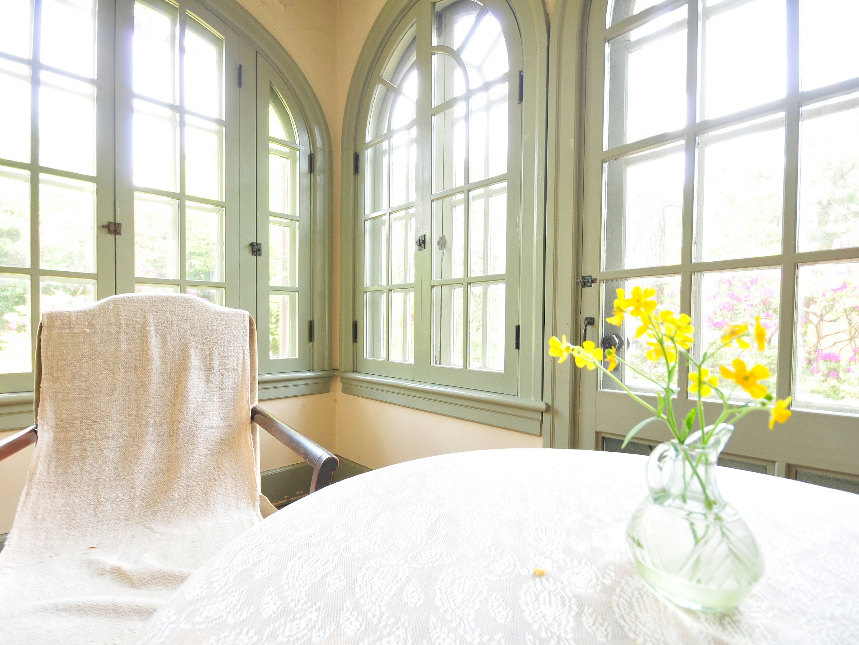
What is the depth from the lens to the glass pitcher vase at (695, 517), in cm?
42.3
